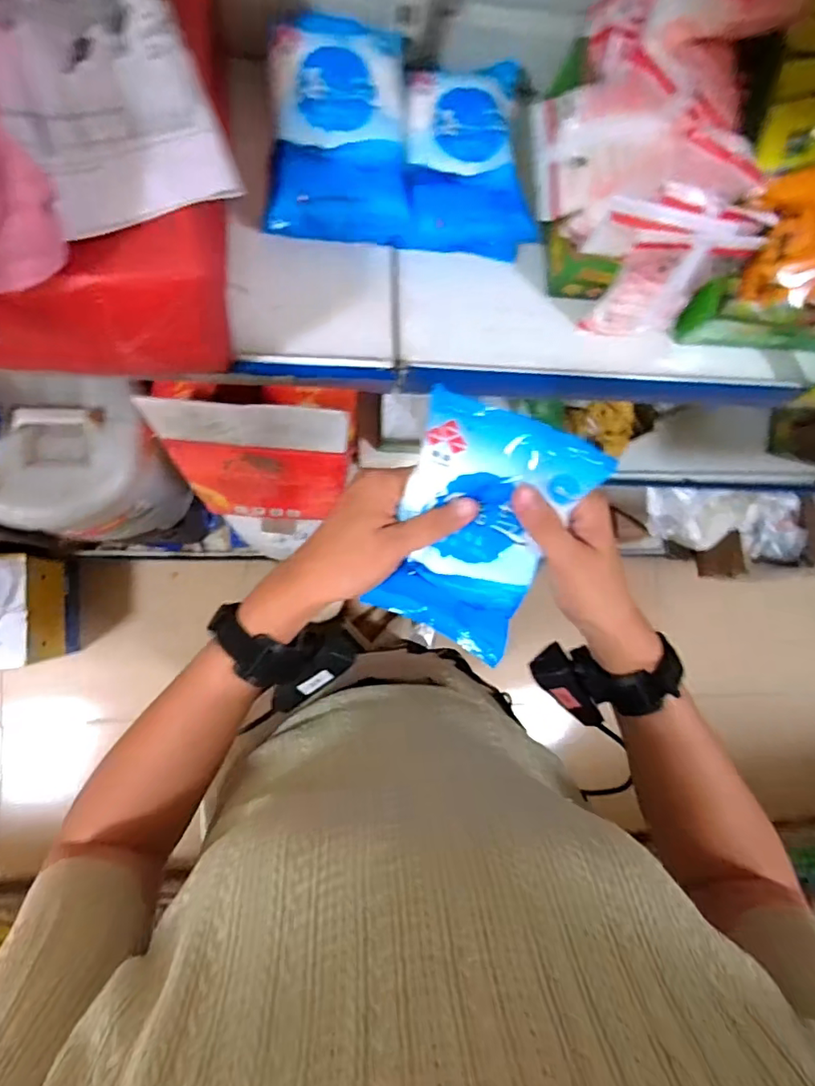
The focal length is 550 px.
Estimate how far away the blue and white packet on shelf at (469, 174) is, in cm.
50.0
